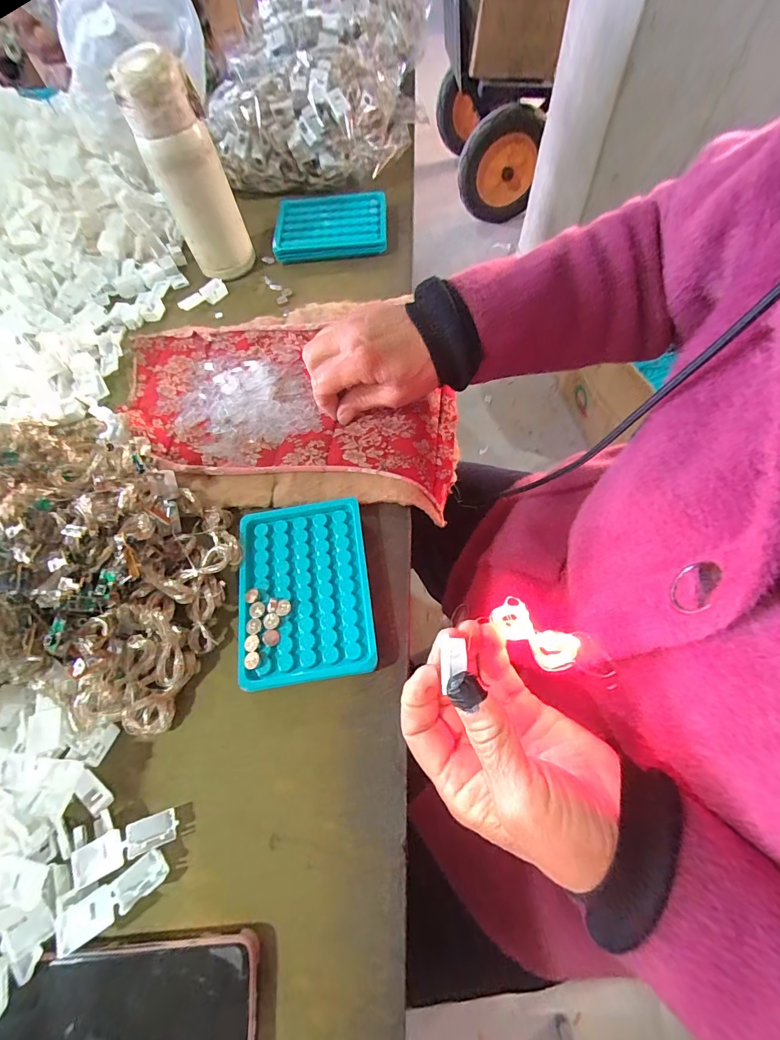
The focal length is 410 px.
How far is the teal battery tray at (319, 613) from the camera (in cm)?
30.3
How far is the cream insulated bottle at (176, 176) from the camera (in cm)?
41.1
